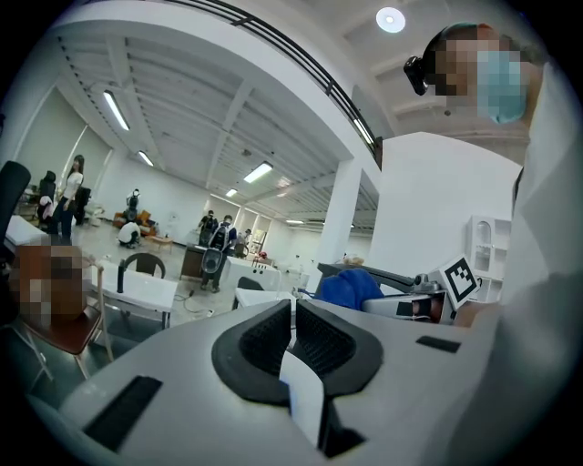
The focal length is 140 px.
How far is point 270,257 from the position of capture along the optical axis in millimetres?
4855

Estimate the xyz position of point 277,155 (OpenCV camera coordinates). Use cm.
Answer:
(-25.9, -144.6, 237.1)

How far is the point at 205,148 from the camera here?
258.9 cm

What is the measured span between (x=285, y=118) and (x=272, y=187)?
2.43 meters

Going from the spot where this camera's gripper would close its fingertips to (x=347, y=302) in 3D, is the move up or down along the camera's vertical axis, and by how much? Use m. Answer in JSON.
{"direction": "down", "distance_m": 0.049}

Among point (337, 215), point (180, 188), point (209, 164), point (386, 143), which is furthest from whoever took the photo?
point (180, 188)

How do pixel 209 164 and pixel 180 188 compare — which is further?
pixel 180 188

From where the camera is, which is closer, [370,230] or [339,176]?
[339,176]

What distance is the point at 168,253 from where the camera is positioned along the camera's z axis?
10.921ft

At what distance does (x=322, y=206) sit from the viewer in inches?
164.54

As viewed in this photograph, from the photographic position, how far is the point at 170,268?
2.52 m

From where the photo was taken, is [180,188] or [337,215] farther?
[180,188]

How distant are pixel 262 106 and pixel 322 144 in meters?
0.98

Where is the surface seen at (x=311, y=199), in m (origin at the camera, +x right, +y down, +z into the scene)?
(0.587, -0.965, 3.987)

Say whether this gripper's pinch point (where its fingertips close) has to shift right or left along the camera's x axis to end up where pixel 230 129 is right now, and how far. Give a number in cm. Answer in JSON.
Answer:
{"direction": "left", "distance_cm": 101.8}

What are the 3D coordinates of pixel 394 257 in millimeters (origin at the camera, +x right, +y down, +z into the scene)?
(1480, 357, 1681)

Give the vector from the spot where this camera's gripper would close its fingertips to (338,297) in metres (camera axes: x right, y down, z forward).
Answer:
(0.063, 0.044, 0.079)

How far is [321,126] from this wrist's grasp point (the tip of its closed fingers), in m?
1.68

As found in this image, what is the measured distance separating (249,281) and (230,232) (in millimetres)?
1265

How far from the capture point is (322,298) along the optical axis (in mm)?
202

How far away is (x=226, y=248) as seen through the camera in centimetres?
250.4

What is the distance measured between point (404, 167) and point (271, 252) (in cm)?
442.8

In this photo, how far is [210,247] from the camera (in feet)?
7.81

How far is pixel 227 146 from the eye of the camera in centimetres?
243.4

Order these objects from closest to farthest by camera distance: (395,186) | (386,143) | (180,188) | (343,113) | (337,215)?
(337,215) → (343,113) → (395,186) → (386,143) → (180,188)

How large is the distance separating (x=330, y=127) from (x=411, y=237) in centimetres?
178.0

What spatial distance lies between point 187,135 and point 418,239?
455.2cm
